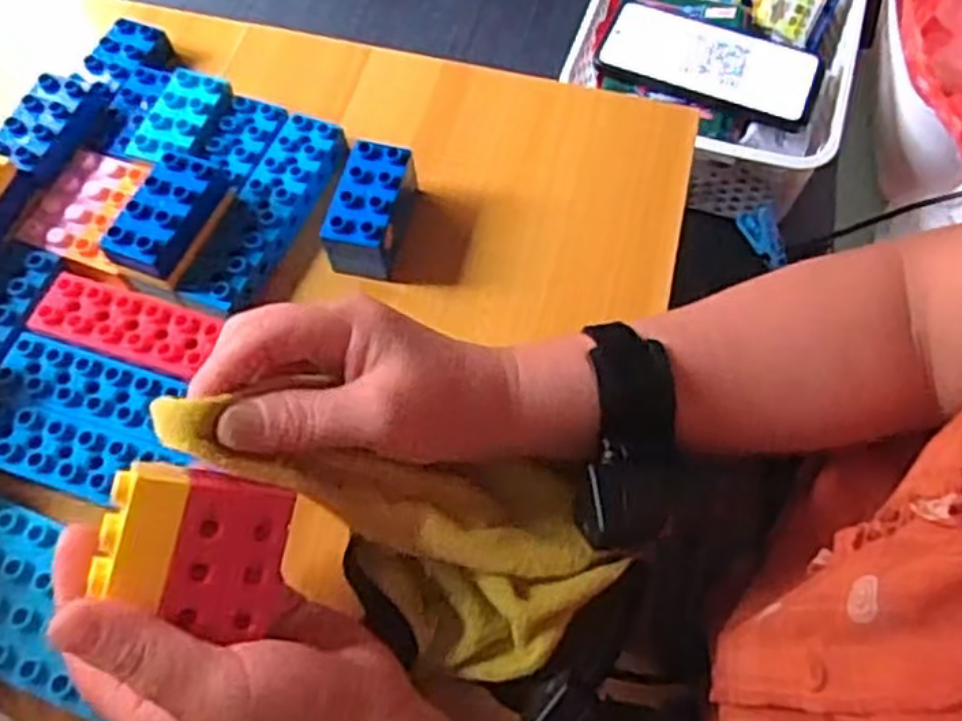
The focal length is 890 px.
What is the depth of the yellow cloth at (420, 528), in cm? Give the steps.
Endpoints: (176, 398), (507, 683)
Actual size ≈ 18.3 cm
Size in pixels = √((507 − 176)² + (683 − 398)²) = 437 px
Distance from the camera = focal length × actual size / size in pixels = 890 × 18.3 / 437 = 37.3 cm
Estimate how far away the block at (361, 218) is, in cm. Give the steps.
Endpoints: (386, 144), (349, 275)
Actual size ≈ 7.3 cm
Size in pixels = √((386 − 349)² + (275 − 144)²) = 136 px
Distance from the camera = focal length × actual size / size in pixels = 890 × 7.3 / 136 = 47.8 cm
